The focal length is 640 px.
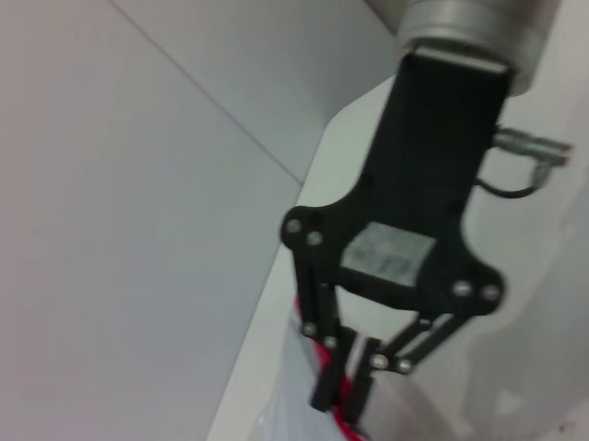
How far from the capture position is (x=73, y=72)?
1.781ft

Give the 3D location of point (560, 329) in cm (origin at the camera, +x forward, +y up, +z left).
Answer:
(31.7, -5.4, -13.0)

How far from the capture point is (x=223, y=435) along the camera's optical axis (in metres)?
0.48

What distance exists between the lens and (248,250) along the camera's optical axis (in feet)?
2.00

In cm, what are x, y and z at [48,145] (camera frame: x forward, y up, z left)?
(50.0, 5.9, 19.2)

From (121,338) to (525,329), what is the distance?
29.1 centimetres

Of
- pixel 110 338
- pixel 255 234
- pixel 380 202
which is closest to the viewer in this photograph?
pixel 380 202

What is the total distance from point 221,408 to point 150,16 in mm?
379

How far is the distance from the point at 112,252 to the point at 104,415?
12.5cm

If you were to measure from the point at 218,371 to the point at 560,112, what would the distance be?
0.33 meters

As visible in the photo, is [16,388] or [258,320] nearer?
[16,388]

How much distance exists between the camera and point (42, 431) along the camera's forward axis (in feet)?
1.36

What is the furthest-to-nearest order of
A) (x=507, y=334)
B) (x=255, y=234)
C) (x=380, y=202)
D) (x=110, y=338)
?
(x=255, y=234) → (x=110, y=338) → (x=507, y=334) → (x=380, y=202)

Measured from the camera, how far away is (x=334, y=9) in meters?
0.88

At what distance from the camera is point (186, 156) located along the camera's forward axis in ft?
1.96

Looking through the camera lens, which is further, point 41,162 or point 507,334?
point 41,162

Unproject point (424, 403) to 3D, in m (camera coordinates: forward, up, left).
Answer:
(0.350, -0.100, -0.071)

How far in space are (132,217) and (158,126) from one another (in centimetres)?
10.4

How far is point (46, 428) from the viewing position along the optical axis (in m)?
0.42

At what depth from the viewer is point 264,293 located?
0.60m

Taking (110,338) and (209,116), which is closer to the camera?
(110,338)

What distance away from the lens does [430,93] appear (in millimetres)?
216

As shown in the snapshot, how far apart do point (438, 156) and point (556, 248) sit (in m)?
0.18
